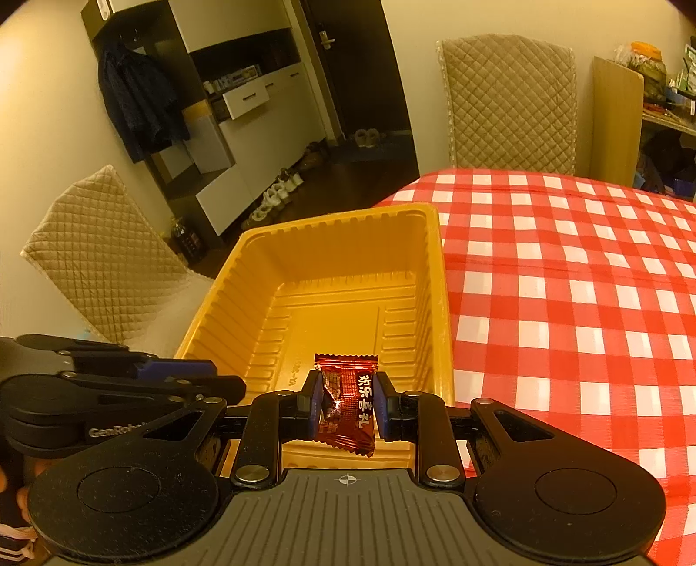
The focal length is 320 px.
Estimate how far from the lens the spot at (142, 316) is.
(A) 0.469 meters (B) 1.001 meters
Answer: B
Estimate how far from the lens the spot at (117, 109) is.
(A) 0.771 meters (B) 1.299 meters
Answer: B
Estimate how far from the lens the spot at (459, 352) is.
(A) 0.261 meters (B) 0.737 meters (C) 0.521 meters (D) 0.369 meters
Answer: A
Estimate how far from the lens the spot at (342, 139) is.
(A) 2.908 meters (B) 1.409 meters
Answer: A
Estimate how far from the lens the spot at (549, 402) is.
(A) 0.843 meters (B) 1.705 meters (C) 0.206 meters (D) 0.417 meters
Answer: C
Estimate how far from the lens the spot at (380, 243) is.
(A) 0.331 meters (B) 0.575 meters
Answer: A
